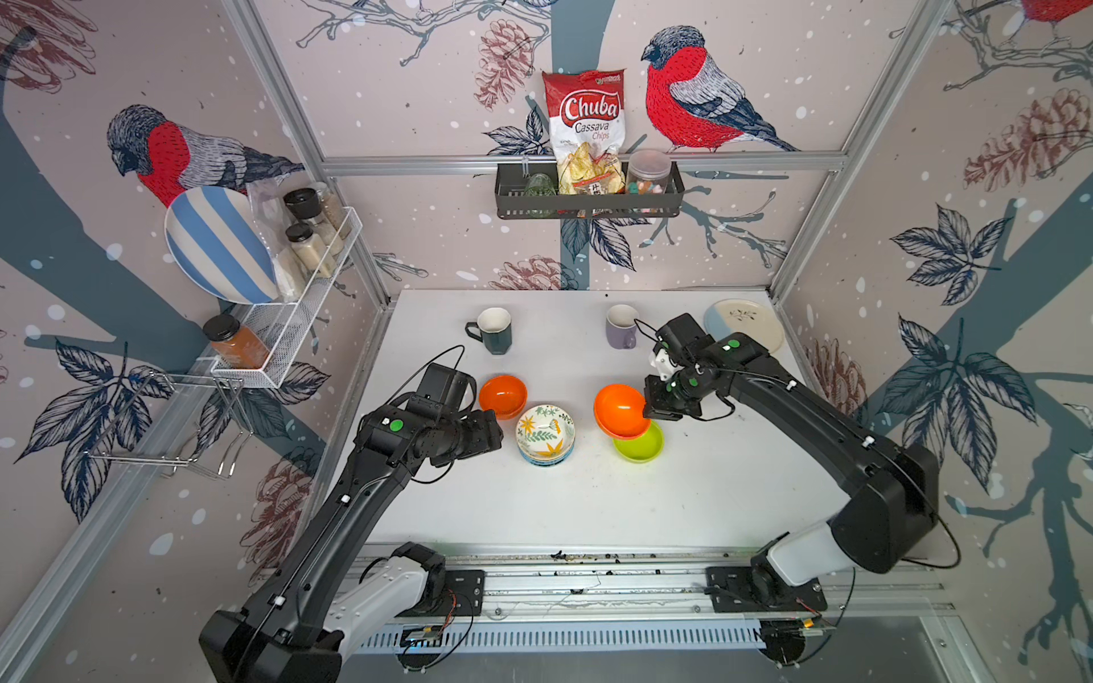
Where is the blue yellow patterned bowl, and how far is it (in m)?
(558, 461), 0.843 m
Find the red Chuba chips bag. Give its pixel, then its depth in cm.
(586, 108), 80.4 cm
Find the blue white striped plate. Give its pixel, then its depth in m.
(215, 234), 0.680 m
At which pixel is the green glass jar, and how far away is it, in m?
(538, 185), 0.946 m
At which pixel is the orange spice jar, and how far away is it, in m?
(234, 346), 0.620 m
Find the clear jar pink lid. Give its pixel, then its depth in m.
(649, 171), 0.829 m
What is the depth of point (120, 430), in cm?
54.9
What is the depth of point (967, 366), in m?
0.70
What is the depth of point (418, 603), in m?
0.64
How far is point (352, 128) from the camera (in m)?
0.90
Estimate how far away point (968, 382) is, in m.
0.69
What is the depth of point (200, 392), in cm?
61.0
